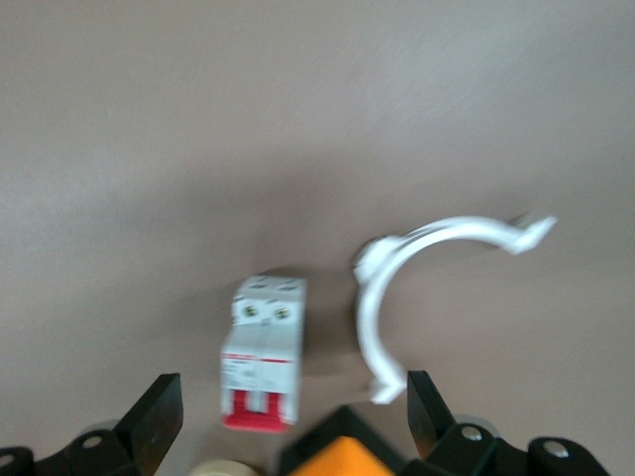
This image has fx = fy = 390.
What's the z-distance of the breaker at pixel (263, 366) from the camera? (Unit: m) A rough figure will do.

I'd say 0.20m.

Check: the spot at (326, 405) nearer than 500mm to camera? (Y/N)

Y

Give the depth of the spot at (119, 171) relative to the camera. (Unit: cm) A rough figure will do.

The depth is 23cm.

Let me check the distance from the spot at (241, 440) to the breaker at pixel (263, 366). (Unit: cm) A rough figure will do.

I get 13cm.

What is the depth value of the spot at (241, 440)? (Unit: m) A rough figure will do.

Around 0.29m.

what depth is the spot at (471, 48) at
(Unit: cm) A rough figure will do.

Depth: 21cm.

